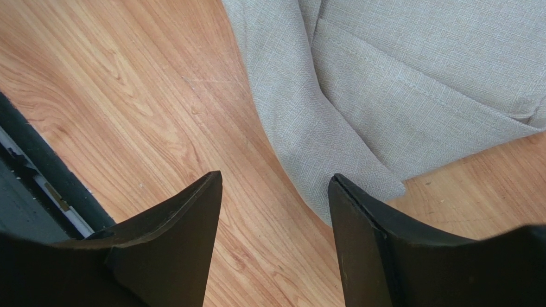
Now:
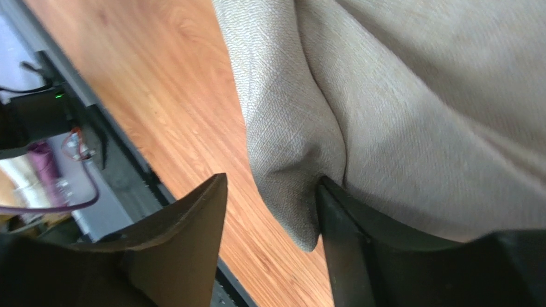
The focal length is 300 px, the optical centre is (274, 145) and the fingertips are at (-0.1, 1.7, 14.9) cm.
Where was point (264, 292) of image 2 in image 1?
[228, 295]
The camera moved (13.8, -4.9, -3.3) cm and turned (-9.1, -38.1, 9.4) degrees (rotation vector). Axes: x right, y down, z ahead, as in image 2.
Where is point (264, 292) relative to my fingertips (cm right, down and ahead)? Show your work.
In image 1: (228, 295)
Lens distortion: small
With the camera's turn undone = (228, 295) rotated by (9.1, 38.1, -9.4) degrees = (464, 244)
Shift in x = 464 - 264 = 200 px
Pixels from centre = 464 - 274 = 190 px
Depth = (focal length * move right - pixels from centre * move ahead) / shift = (300 * 13.8 - 190 * (-3.3)) / 200 = (4140 - (-627)) / 200 = 4767 / 200 = 23.8 cm
Right of the camera = (x - centre x) * depth / focal length = (264 - 274) * 23.8 / 300 = -0.8 cm
Down from the camera = (y - centre y) * depth / focal length = (292 - 145) * 23.8 / 300 = 11.7 cm
Offset = (right, down, depth) - fingertips = (-0.8, 11.7, 23.8) - (-0.1, 1.7, 14.9) = (-0.7, 10.0, 8.9) cm
Is that point where the fingertips would close? no
